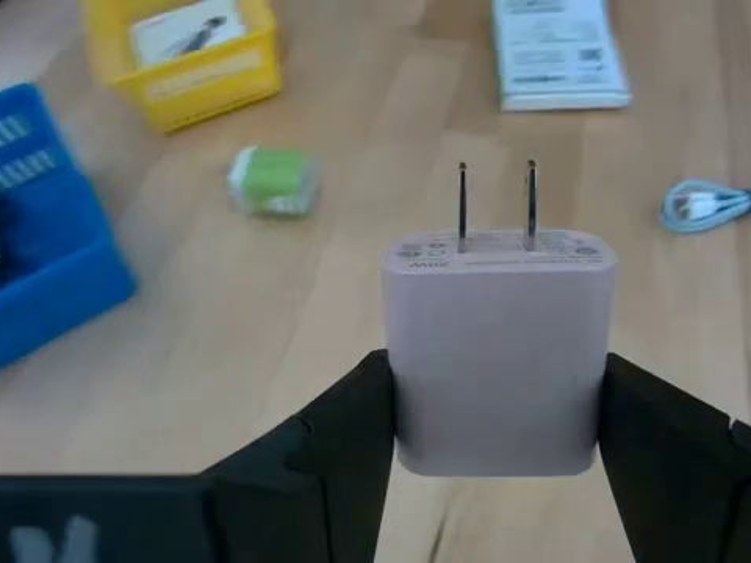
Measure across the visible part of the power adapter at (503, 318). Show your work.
Physical size: about 3.9 cm
Opposite edges: (385, 322), (609, 316)
Apparent size = sqrt((609 - 385)^2 + (322 - 316)^2) = 224 px
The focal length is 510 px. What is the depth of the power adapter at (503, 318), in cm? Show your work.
Distance = focal length * physical size / apparent size = 510 * 3.9 / 224 = 8.9 cm
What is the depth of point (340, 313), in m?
0.283
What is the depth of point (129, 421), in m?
0.254
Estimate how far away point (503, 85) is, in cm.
35.3
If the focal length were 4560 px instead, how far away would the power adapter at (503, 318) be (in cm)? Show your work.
Distance = focal length * physical size / apparent size = 4560 * 3.9 / 224 = 79.4 cm
